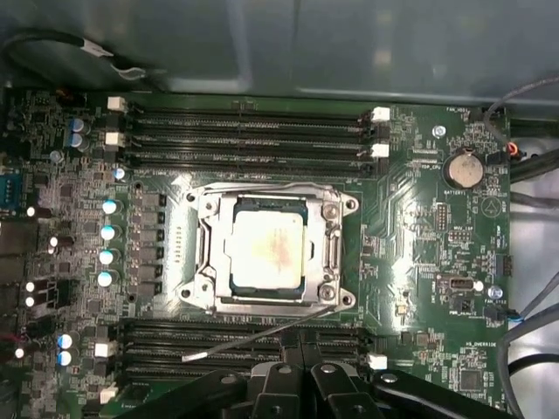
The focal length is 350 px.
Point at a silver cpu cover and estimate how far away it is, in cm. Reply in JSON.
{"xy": [328, 254], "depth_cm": 19.7}
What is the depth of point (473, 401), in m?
0.095
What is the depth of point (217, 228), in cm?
19.8
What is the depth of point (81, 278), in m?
0.202
